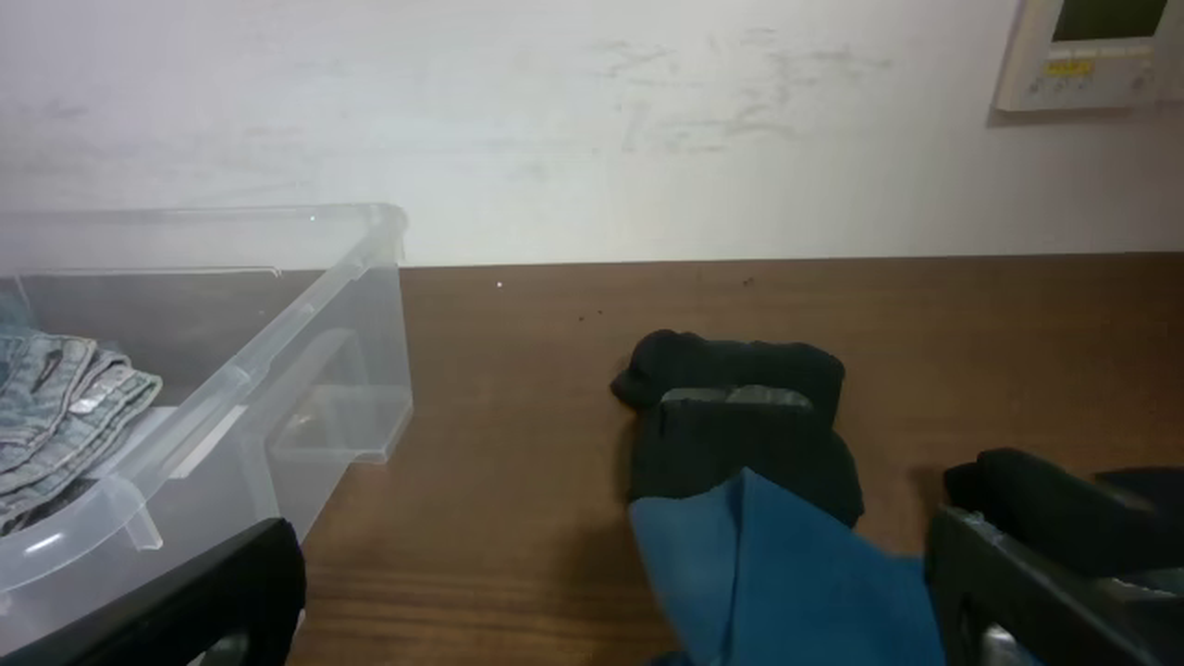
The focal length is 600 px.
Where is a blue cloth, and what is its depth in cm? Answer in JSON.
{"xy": [783, 592], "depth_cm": 19.9}
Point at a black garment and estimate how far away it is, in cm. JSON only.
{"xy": [679, 361], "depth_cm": 40.3}
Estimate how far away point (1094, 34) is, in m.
0.484
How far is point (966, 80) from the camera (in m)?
0.520
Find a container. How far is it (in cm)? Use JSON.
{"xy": [245, 298], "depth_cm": 41.1}
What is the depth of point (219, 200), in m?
0.613
